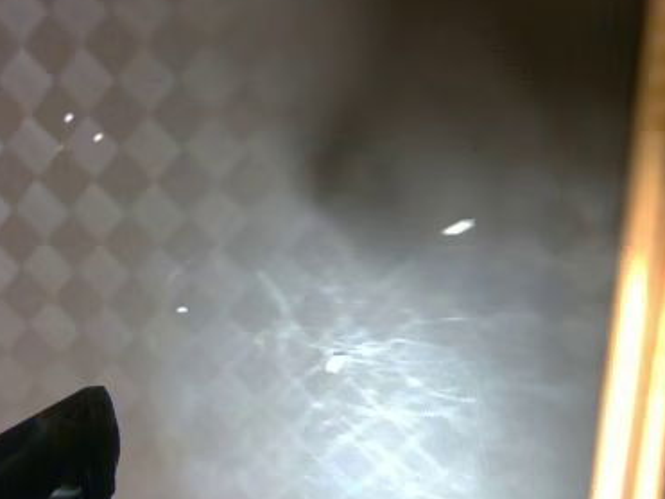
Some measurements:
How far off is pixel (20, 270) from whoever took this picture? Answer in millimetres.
185

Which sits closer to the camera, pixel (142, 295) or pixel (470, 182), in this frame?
pixel (470, 182)

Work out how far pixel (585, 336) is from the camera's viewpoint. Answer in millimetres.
142

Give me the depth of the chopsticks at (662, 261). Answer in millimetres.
129

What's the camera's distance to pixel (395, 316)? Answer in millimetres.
156

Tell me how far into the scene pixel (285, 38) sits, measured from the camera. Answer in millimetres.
146

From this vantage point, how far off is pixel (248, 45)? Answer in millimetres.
149

